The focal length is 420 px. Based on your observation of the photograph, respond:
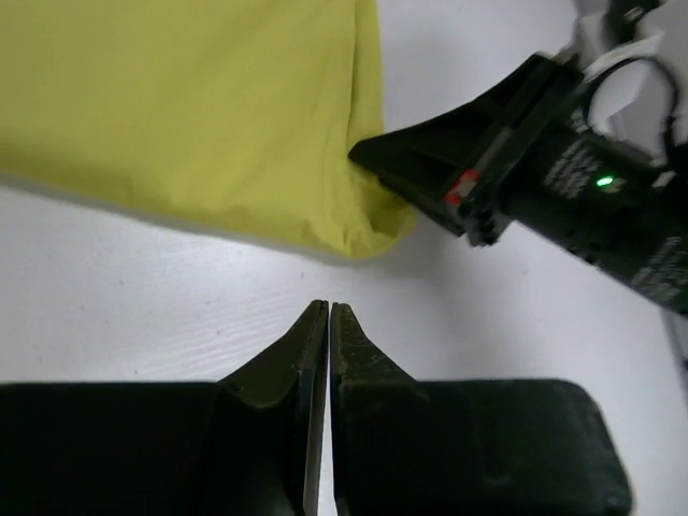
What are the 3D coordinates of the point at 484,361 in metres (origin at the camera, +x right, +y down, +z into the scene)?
(0.101, 0.072, 0.309)

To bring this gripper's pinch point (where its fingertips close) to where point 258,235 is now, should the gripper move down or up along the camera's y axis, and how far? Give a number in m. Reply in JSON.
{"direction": "up", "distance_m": 0.033}

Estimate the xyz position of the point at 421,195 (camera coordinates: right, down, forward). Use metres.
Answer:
(0.043, -0.039, 0.241)

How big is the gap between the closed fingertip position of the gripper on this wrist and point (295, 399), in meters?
0.09

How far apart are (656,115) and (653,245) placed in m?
0.38

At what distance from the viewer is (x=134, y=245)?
217 millimetres

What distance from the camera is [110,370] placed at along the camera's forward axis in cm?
20.5

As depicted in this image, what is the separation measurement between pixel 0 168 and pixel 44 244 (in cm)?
3.8

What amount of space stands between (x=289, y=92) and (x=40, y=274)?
0.525 ft

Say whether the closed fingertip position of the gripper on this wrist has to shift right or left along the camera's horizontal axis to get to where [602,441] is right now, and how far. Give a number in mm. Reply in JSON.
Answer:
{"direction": "right", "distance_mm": 26}

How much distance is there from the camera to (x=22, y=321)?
192 millimetres

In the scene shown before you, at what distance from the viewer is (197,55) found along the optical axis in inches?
8.67

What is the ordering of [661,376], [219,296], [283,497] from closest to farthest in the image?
[283,497] < [219,296] < [661,376]

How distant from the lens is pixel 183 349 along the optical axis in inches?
8.70

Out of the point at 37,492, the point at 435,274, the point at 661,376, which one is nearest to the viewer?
the point at 37,492

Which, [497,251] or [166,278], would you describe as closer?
[166,278]

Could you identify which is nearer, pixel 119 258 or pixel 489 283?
pixel 119 258

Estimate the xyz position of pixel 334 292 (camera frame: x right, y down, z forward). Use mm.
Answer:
(-8, 18, 263)

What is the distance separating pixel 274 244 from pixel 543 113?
0.16 m

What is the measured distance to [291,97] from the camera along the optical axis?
0.24 metres

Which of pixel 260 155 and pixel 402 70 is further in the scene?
pixel 402 70

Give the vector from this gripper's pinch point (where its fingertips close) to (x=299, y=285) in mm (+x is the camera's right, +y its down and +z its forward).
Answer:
(-23, -3, 104)

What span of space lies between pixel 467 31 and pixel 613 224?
0.23m

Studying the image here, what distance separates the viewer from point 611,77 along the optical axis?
213 millimetres

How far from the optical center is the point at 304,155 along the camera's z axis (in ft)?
0.80

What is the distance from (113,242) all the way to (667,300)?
265 mm

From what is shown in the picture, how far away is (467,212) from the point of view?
0.21 m
